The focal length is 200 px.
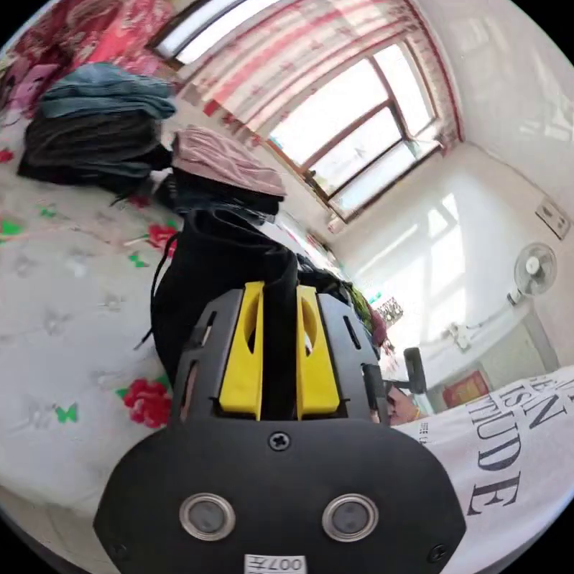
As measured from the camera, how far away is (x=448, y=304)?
6.317ft

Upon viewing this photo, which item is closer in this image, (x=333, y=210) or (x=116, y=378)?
(x=116, y=378)

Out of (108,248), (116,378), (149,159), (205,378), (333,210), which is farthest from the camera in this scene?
(333,210)

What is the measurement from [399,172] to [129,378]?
347.3cm

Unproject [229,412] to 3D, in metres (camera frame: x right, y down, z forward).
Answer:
(-0.020, 0.043, 0.061)

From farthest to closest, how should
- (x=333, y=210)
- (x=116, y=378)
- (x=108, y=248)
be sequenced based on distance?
1. (x=333, y=210)
2. (x=108, y=248)
3. (x=116, y=378)

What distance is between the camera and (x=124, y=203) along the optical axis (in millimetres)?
461

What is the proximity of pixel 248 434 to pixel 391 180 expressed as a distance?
3.375 meters

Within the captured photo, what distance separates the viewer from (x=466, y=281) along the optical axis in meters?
1.799

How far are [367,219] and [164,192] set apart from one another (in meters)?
2.881

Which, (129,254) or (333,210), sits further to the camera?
(333,210)

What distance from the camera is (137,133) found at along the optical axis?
35.8cm

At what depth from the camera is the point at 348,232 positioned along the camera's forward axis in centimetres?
306.9

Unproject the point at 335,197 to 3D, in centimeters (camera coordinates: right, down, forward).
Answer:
(74.1, -137.5, 289.2)

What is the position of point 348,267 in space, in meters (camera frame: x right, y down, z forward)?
(0.930, -0.295, 3.004)

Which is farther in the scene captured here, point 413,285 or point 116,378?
point 413,285

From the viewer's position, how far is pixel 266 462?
0.136ft

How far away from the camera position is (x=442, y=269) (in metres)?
2.045

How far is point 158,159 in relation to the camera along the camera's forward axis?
1.673 ft

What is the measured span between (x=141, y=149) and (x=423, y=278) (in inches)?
110.22

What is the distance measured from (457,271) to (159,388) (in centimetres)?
277.9

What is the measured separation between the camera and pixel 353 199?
9.377 ft

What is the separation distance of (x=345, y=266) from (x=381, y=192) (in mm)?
1267
